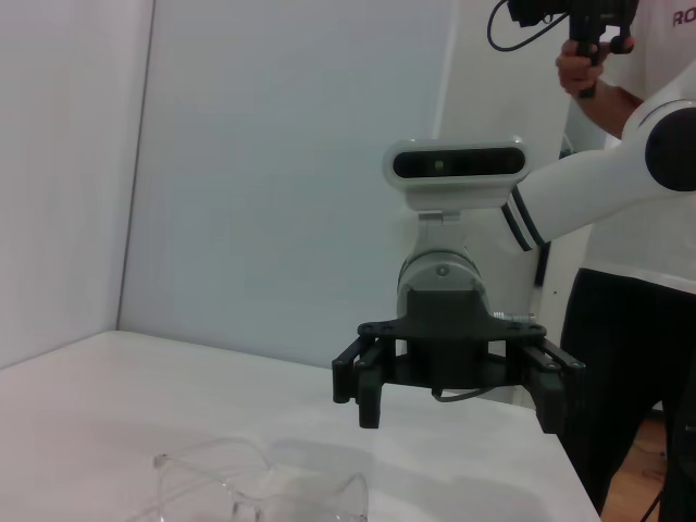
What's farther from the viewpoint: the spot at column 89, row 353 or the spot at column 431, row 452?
My answer is the spot at column 89, row 353.
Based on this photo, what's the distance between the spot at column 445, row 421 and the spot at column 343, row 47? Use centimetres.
Approximately 47.4 centimetres.
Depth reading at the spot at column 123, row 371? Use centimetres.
That's 75.0 centimetres.
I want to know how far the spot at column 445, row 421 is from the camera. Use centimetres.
75.2 centimetres, roughly.
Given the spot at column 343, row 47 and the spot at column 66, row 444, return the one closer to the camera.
The spot at column 66, row 444.
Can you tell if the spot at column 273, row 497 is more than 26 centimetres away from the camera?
Yes
